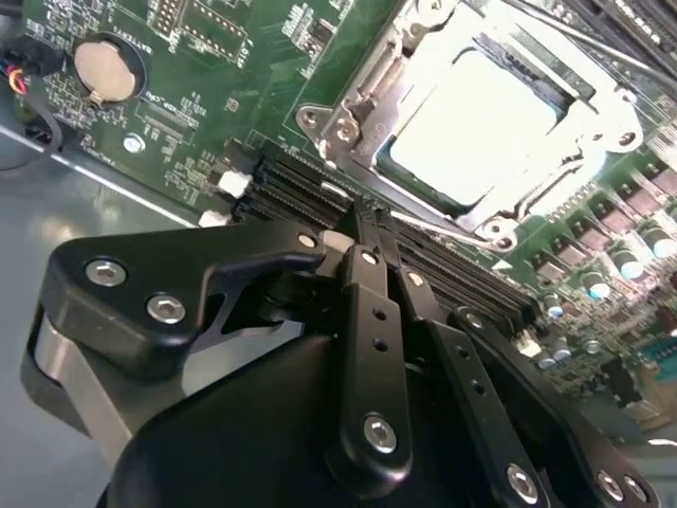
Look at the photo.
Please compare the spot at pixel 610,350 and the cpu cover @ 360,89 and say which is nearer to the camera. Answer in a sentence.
Measured from the camera, the closer of the spot at pixel 610,350 and the cpu cover @ 360,89 is the cpu cover @ 360,89.
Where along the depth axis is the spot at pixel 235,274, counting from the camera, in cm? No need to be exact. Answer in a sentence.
The spot at pixel 235,274 has a depth from the camera of 9 centimeters.
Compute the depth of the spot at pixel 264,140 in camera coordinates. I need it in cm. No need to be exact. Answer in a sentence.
The spot at pixel 264,140 sits 16 centimeters from the camera.
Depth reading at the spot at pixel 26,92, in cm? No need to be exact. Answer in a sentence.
In camera coordinates, the spot at pixel 26,92 has a depth of 13 centimeters.
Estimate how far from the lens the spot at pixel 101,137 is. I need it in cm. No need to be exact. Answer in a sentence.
The z-distance from the camera to the spot at pixel 101,137 is 16 centimeters.
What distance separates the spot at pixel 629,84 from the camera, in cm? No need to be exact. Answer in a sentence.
From the viewpoint of this photo, the spot at pixel 629,84 is 13 centimeters away.
